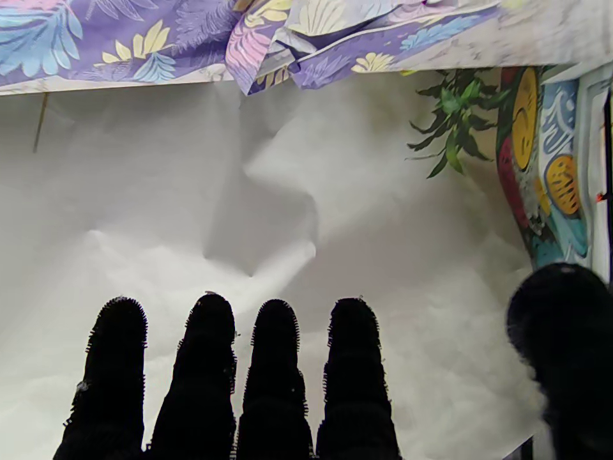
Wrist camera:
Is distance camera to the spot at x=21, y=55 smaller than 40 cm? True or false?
true
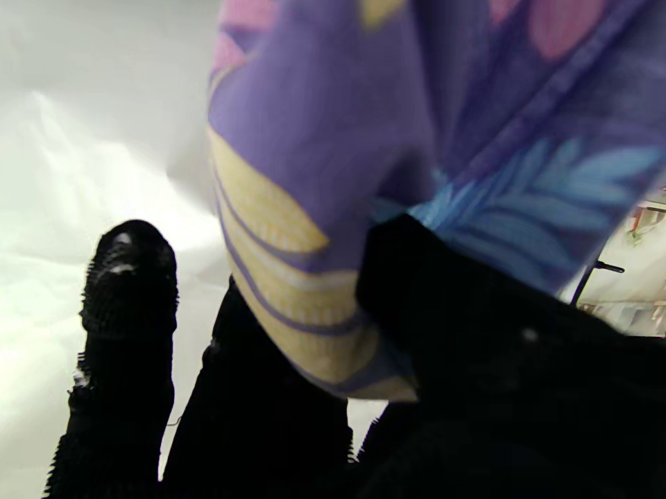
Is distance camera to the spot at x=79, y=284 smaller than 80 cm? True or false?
true
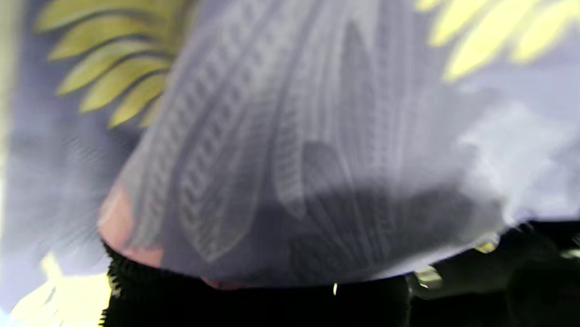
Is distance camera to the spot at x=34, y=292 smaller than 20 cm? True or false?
true
